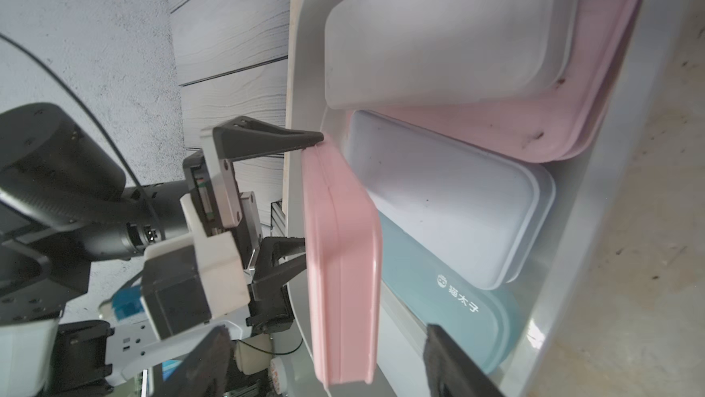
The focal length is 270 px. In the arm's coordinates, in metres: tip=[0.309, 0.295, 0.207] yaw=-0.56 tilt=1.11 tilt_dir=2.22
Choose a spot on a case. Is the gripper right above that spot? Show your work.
Case: pixel (339, 255)
Spot straight below the gripper: (512, 261)
Gap right in the image ≈ -0.016 m
Gap up in the image ≈ 0.017 m
Image right, in the arm's axes = (cos(yaw), sin(yaw)) = (cos(-0.56), sin(-0.56)) = (0.847, -0.531)
Image up, in the arm's axes = (-sin(yaw), cos(yaw)) = (0.531, 0.847)
Move = gap right × image right + gap up × image up = -0.016 × (0.847, -0.531) + 0.017 × (0.531, 0.847) = (-0.005, 0.023) m
New position = tip + move = (0.309, 0.295) + (-0.005, 0.023) = (0.304, 0.318) m
Length of the move = √((-0.005)² + 0.023²) = 0.024 m
Lined up (within 0.02 m)? 0.024 ≥ 0.02, so no
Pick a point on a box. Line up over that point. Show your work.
Box: pixel (305, 46)
Spot straight below the gripper: (512, 261)
Gap right in the image ≈ -0.249 m
Gap up in the image ≈ 0.164 m
Image right, in the arm's axes = (cos(yaw), sin(yaw)) = (cos(-0.56), sin(-0.56)) = (0.847, -0.531)
Image up, in the arm's axes = (-sin(yaw), cos(yaw)) = (0.531, 0.847)
Move = gap right × image right + gap up × image up = -0.249 × (0.847, -0.531) + 0.164 × (0.531, 0.847) = (-0.124, 0.271) m
New position = tip + move = (0.309, 0.295) + (-0.124, 0.271) = (0.185, 0.566) m
Length of the move = √((-0.124)² + 0.271²) = 0.298 m
Lined up before moving (within 0.02 m)? 0.298 ≥ 0.02, so no
